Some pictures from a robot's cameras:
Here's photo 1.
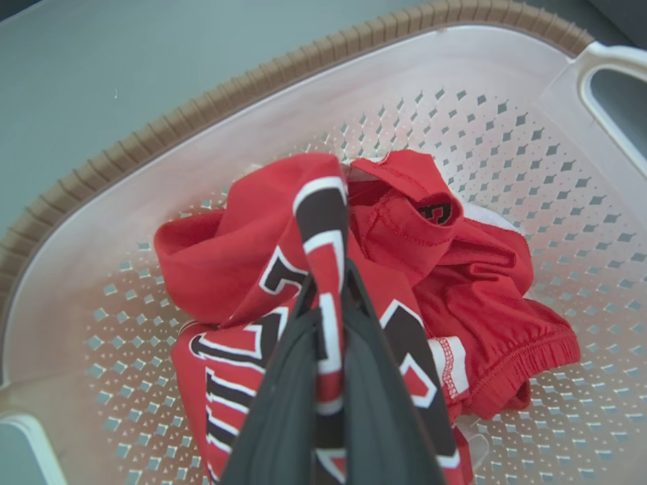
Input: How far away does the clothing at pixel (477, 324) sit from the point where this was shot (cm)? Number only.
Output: 17.4
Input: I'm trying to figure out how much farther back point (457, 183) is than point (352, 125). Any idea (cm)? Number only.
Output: 5.1
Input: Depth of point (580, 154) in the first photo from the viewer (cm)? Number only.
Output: 16.7
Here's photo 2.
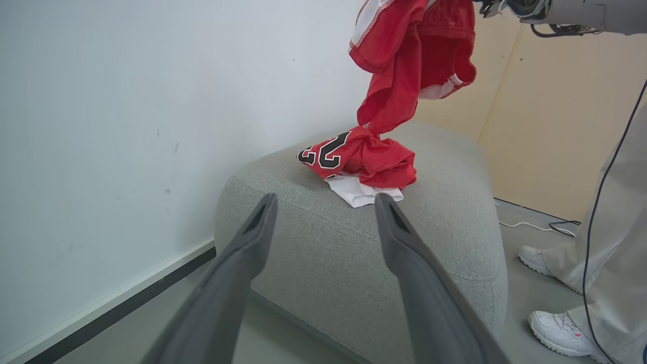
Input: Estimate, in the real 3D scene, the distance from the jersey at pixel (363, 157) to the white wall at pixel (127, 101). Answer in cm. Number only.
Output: 40.6
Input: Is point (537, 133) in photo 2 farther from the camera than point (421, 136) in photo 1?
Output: Yes.
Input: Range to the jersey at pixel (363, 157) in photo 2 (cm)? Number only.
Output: 40.4
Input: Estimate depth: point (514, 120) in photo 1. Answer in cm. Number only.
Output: 18.5
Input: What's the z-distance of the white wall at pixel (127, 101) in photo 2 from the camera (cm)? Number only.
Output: 39.0
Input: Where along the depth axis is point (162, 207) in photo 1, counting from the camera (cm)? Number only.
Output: 16.0
